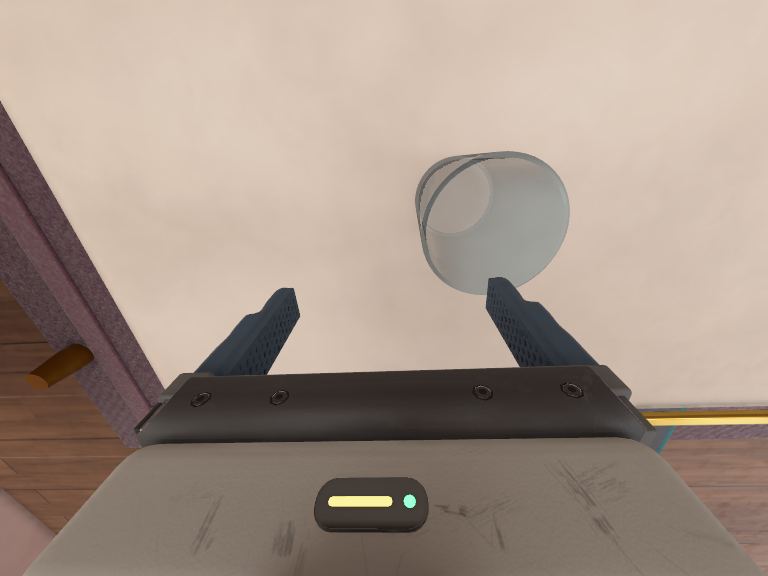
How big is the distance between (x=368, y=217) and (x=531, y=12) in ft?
0.593

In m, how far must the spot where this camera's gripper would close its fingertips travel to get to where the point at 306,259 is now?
0.142

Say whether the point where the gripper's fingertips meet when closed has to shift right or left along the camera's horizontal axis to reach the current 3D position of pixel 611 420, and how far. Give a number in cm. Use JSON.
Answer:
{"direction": "right", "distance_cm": 4.4}

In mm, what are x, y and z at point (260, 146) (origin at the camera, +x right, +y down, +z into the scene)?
(-103, -118, 232)

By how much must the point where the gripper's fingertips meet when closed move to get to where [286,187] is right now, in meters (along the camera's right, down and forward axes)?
(-0.090, -0.094, 0.082)

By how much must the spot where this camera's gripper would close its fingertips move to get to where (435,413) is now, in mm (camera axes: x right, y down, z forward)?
(8, 23, -101)

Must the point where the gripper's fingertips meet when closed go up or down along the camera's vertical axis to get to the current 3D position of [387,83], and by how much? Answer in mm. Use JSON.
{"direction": "up", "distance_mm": 160}

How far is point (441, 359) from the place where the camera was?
0.326 m

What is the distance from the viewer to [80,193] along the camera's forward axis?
0.254m

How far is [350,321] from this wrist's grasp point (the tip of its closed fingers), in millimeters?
152

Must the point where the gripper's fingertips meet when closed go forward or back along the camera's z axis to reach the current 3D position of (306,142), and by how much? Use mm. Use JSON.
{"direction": "forward", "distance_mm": 66}

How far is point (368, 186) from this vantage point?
0.243 meters

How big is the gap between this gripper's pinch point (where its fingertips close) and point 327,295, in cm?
14.4

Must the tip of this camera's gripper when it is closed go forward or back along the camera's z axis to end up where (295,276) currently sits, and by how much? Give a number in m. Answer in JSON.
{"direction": "forward", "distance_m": 0.121}

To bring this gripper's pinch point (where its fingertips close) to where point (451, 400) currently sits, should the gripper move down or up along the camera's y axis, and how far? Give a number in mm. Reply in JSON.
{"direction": "down", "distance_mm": 21}

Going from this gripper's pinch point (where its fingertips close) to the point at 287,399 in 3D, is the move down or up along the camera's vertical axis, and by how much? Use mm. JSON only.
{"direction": "down", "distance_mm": 22}

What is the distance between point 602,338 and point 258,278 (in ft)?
1.231

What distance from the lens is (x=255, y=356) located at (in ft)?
0.382

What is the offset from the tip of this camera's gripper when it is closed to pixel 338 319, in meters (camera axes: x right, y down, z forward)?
(-0.054, 0.029, 0.142)

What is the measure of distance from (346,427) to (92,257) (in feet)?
1.217
